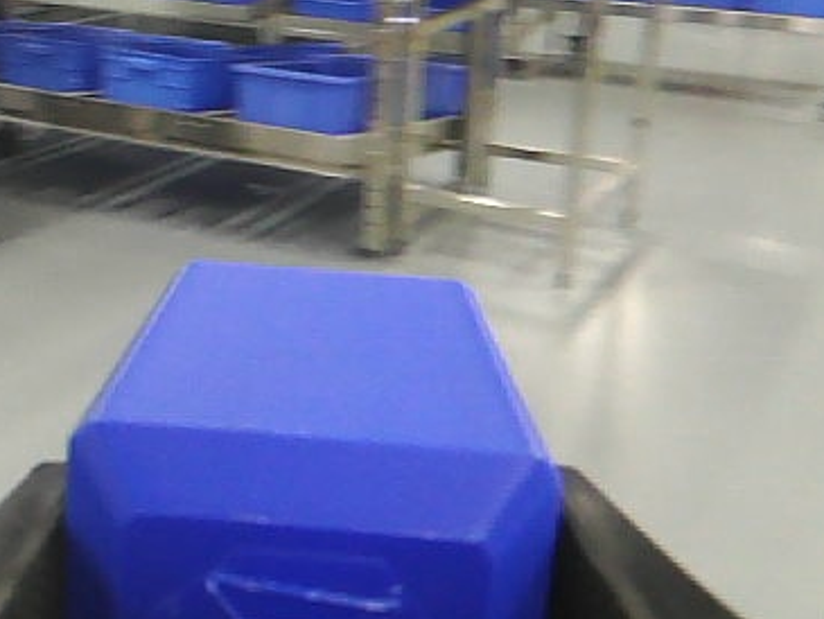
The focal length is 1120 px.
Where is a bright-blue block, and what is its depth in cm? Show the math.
Position in the image: (308, 450)
Edges: (71, 552), (549, 566)
Size in the image = sqrt((549 - 71)^2 + (566 - 552)^2) = 478 px
True size ≈ 4.4 cm
Distance from the camera = focal length * true size / size in the image = 1120 * 4.4 / 478 = 10.3 cm
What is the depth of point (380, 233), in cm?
307.9
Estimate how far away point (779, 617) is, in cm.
169.0
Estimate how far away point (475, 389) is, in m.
0.117
